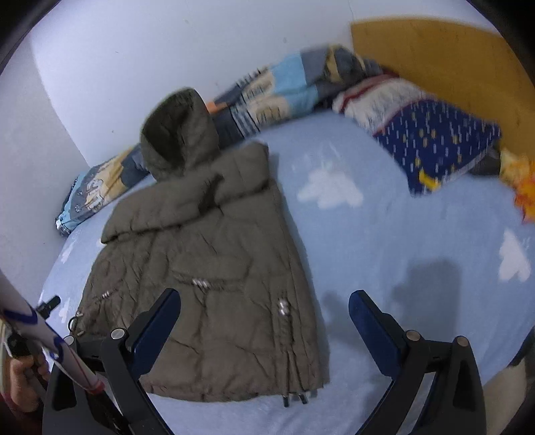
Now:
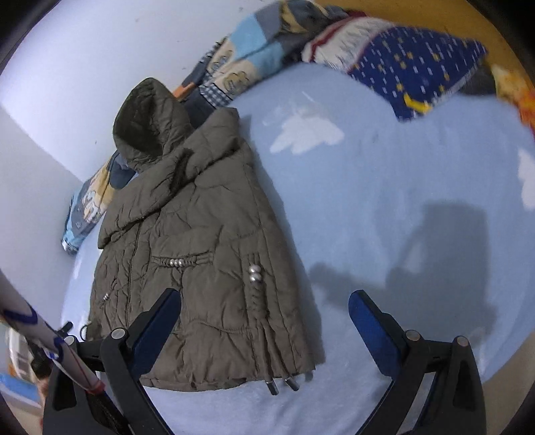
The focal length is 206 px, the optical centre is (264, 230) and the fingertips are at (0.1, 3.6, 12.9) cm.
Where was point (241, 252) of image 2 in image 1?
[271, 287]
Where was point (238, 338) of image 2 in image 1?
[264, 358]
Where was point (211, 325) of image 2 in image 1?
[238, 345]
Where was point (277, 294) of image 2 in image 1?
[301, 326]
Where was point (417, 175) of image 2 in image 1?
[417, 245]
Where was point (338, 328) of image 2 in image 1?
[342, 357]
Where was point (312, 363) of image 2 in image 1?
[321, 382]
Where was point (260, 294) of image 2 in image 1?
[288, 325]
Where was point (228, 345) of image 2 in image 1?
[254, 364]
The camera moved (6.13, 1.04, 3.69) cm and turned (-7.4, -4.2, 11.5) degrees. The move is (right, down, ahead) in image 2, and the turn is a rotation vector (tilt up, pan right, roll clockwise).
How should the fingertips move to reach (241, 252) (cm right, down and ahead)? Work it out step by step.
Same point in image 1: (271, 287)
Lens distortion: small
With the camera's turn undone = (271, 287) rotated by (7.4, 4.2, -11.5) degrees = (294, 256)
Shift in x = 294 - 241 = 53 px
Pixels from centre = 294 - 264 = 30 px
Depth = (focal length * move right - pixels from centre * move ahead) / shift = (206 * 6.13 - 30 * 3.69) / 53 = (1262.78 - 110.7) / 53 = 1152.08 / 53 = 21.7 cm
Right of the camera = (x - centre x) * depth / focal length = (241 - 264) * 21.7 / 206 = -2.4 cm
Down from the camera = (y - centre y) * depth / focal length = (252 - 230) * 21.7 / 206 = 2.3 cm
Offset = (right, down, depth) - fingertips = (-2.4, 2.3, 21.7) - (0.1, 3.6, 12.9) = (-2.5, -1.3, 8.8) cm
Between the fingers? no
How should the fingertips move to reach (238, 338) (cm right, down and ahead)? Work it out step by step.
Same point in image 1: (264, 358)
Lens distortion: too large to triangulate
Depth by eye ~ 16.2 cm
Right of the camera ~ -2.2 cm
Down from the camera ~ 9.4 cm
Offset = (right, down, depth) - fingertips = (-2.2, 9.4, 16.2) - (0.1, 3.6, 12.9) = (-2.3, 5.8, 3.3) cm
Between the fingers? no
